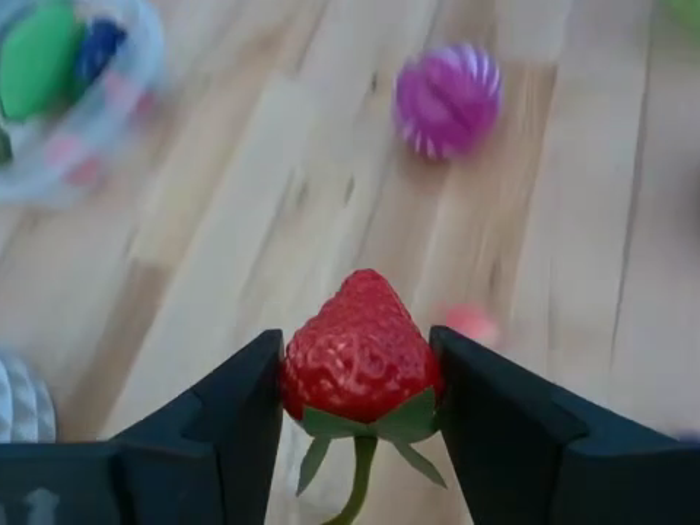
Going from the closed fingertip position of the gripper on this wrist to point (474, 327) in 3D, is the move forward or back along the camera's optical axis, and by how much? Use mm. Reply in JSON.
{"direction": "forward", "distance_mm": 91}

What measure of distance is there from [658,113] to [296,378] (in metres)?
0.26

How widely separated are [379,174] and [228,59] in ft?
0.50

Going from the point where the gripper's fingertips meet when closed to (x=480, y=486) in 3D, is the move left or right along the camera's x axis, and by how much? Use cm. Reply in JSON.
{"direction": "right", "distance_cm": 2.1}

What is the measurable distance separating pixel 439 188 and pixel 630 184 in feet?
0.30

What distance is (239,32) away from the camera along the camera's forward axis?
0.34 metres

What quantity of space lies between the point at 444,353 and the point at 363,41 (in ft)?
0.90

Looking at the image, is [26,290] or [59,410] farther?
[26,290]

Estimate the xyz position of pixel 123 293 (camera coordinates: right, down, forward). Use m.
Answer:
(-0.131, 0.018, 0.262)

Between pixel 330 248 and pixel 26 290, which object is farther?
pixel 26 290

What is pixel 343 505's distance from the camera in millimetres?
201

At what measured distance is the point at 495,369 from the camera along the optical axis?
83mm

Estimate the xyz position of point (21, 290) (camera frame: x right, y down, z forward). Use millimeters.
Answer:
(-204, 18, 275)

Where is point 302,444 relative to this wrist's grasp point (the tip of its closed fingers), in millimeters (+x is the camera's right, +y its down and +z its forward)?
(-23, 63, 104)

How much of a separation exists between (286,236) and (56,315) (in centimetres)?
14.5

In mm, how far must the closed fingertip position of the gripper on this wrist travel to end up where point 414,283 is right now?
132

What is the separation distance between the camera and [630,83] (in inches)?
10.52

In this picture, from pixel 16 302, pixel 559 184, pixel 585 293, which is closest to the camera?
pixel 585 293

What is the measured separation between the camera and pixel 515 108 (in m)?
0.27

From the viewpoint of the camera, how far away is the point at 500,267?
0.23 meters

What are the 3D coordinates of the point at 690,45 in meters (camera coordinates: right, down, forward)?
(0.184, -0.117, 0.271)

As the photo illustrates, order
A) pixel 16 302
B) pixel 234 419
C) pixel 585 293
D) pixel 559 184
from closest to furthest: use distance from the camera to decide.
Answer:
pixel 234 419 < pixel 585 293 < pixel 559 184 < pixel 16 302

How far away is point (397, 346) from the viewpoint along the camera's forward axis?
0.285ft

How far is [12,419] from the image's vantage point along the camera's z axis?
20.1 cm

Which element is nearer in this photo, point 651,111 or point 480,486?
point 480,486

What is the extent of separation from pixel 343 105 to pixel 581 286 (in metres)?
0.17

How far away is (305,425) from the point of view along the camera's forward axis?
3.43 inches
